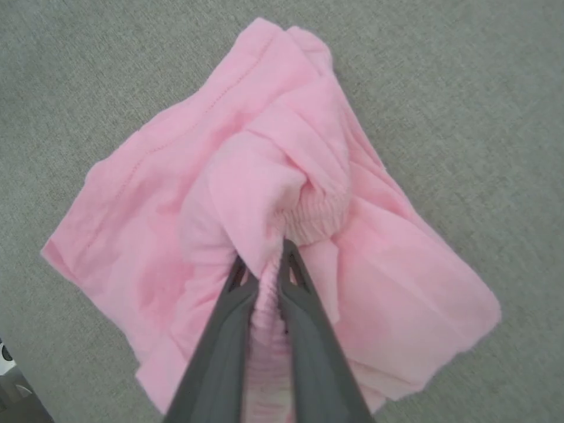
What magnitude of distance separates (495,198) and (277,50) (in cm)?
13.2

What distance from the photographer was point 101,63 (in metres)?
0.159

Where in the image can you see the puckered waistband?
(316, 220)

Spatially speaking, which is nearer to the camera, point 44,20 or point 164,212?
point 164,212

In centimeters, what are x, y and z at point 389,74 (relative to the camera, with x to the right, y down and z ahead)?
(5.8, -7.4, 15.7)

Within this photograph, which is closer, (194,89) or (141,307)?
(141,307)

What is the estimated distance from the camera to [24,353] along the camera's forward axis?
167 millimetres

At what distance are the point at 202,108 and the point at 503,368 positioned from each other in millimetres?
195

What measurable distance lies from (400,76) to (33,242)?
0.758 feet

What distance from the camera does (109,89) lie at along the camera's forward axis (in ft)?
0.518

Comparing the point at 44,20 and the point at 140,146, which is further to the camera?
the point at 44,20

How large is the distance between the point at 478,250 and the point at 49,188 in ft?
0.777

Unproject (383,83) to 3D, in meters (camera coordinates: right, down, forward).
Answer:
(0.054, -0.068, 0.157)

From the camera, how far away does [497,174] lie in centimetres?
15.3

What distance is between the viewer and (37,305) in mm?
165

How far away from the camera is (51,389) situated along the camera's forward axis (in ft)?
0.540

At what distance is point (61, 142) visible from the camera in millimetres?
159

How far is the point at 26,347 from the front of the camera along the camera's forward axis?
166 mm
